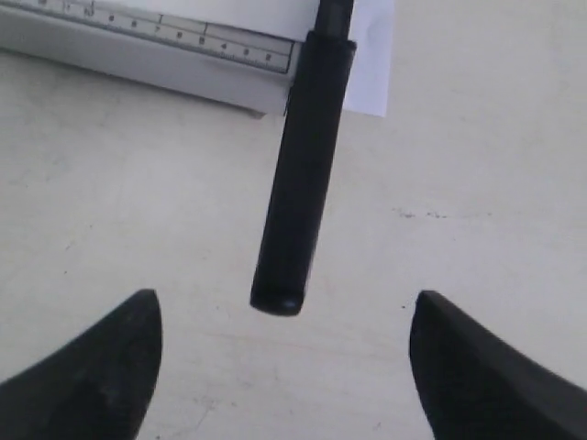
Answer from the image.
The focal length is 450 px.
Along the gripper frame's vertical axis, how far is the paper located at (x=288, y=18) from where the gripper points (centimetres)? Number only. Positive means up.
8.0

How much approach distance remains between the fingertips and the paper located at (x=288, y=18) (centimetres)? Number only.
12.6

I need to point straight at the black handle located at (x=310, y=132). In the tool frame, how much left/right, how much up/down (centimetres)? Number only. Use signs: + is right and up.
(0.8, 4.0)

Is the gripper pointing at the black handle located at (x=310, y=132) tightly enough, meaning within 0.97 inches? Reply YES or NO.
NO

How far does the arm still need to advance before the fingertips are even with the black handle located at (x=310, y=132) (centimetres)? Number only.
5.6

